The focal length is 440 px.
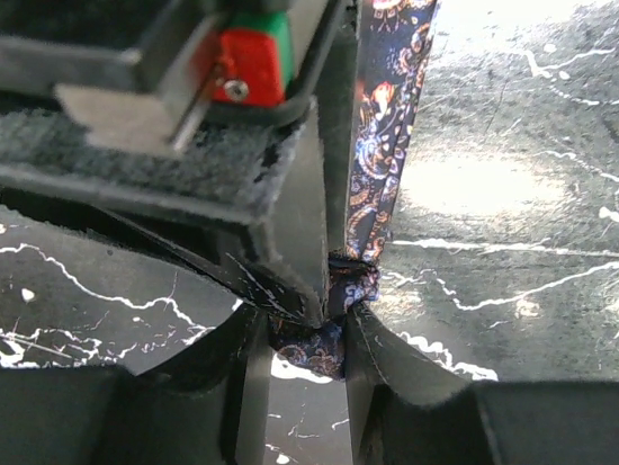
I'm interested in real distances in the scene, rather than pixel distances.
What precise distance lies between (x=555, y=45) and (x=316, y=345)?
0.108 m

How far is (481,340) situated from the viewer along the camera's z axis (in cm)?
16.1

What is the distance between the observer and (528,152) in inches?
5.09

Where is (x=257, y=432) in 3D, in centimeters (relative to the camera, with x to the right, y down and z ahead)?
(-1.2, 4.7, 10.3)

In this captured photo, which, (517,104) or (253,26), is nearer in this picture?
(253,26)

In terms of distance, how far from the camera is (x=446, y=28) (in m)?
0.116

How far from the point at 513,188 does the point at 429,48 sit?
5.2cm

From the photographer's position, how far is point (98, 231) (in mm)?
88

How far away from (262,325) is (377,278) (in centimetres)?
4.6

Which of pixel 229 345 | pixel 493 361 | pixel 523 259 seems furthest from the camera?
pixel 493 361

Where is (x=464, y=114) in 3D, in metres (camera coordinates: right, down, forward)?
(0.044, -0.034, 0.125)

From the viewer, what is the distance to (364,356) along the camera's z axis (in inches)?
3.76

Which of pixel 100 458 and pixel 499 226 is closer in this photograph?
pixel 100 458

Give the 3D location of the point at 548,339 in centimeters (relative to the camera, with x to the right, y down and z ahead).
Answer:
(8.9, 4.0, 16.0)

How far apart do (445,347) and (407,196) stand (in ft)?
0.210

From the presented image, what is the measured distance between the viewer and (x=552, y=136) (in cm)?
12.7

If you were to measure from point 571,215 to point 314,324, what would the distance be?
0.090 m

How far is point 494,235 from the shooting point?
142mm

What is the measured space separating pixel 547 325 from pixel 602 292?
0.85 inches

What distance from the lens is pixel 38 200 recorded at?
0.081 metres

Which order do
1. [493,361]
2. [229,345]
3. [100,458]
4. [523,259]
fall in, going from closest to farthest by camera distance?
[100,458] < [229,345] < [523,259] < [493,361]

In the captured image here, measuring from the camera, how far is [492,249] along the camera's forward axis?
14.4cm

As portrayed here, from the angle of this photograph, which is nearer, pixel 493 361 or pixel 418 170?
pixel 418 170
